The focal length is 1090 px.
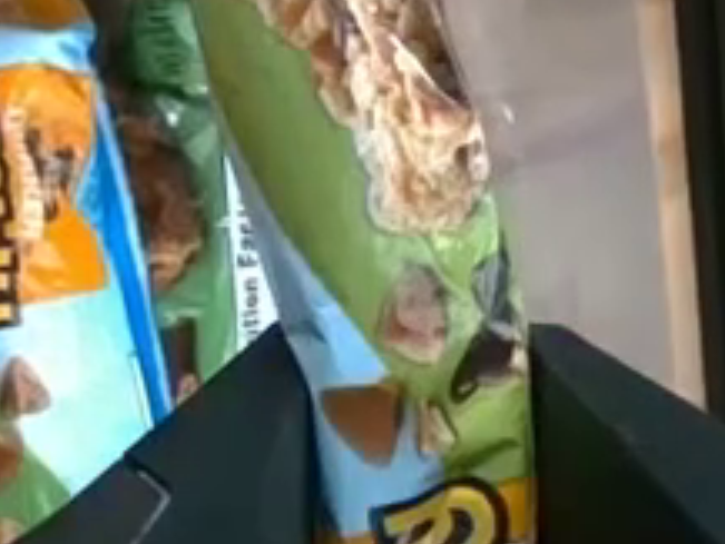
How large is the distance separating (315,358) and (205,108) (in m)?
0.080

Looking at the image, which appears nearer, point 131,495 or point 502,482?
point 131,495

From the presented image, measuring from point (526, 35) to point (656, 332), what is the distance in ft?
0.407

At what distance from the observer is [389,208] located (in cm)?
8.4

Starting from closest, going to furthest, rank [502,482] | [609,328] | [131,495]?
[131,495], [502,482], [609,328]

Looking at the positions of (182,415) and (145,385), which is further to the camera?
(145,385)

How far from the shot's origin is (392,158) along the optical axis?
0.084 meters

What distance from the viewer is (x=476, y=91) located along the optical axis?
279 mm

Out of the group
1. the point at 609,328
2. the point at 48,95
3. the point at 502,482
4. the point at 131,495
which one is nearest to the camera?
the point at 131,495

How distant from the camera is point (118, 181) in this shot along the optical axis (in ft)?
0.488

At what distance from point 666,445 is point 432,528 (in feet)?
0.068

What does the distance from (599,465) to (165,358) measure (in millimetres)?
87

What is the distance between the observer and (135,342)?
14.9cm

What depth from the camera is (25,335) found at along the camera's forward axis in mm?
131

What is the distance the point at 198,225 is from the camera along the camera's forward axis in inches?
6.24

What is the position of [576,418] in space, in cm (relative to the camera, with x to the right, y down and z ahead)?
(1.7, 1.1, 8.7)

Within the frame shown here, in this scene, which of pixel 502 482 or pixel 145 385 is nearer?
pixel 502 482

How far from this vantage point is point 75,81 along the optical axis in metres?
0.139

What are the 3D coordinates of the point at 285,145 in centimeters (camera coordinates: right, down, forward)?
(-0.6, -1.0, 8.4)

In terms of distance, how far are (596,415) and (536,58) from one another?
228 millimetres

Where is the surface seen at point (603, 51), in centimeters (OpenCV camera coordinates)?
(7.3, -6.7, 32.8)

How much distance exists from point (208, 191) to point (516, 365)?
0.079 meters

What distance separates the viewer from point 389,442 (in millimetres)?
87
